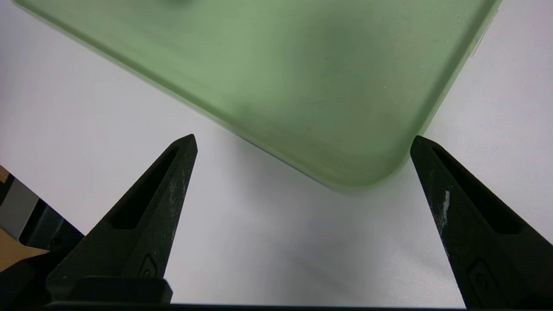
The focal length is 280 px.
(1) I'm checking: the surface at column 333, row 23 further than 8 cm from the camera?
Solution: yes
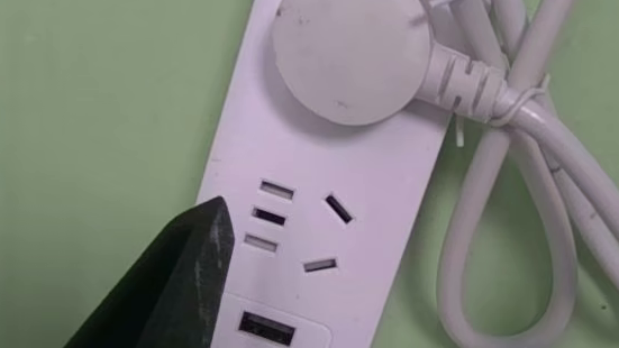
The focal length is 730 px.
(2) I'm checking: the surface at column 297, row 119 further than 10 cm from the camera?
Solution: yes
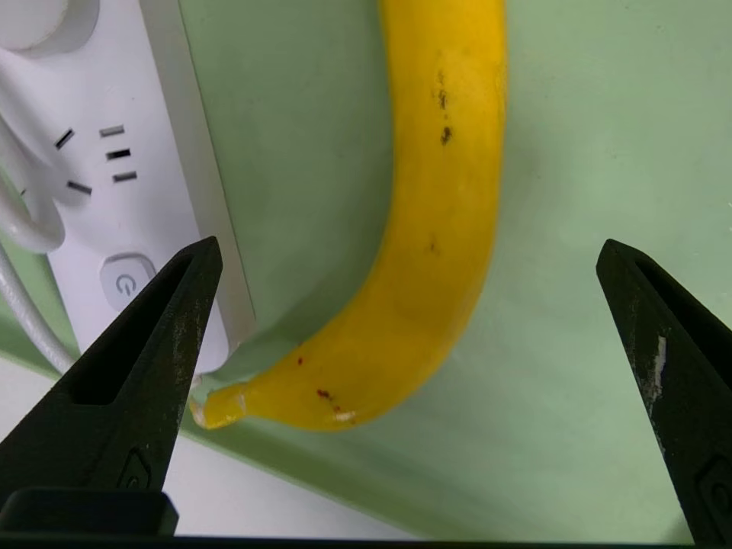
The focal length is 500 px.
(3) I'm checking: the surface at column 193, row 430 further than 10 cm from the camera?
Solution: yes
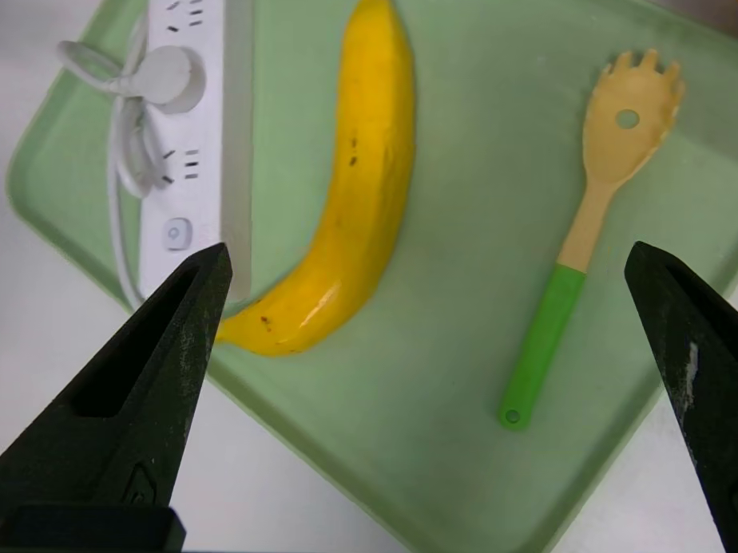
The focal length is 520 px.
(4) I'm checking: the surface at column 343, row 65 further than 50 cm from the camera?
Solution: no
